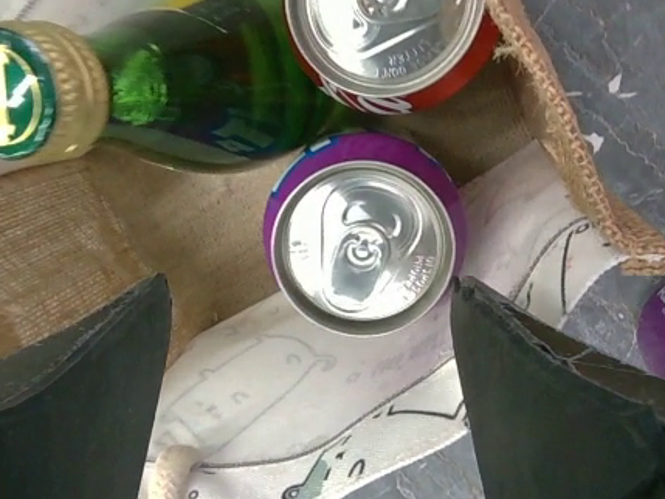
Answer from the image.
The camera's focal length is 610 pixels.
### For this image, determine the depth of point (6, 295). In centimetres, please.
20.3

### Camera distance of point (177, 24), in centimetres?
16.0

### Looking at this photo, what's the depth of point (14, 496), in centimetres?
7.3

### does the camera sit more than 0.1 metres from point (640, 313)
Yes

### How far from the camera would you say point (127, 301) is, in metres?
0.124

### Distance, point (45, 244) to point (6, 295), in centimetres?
3.9

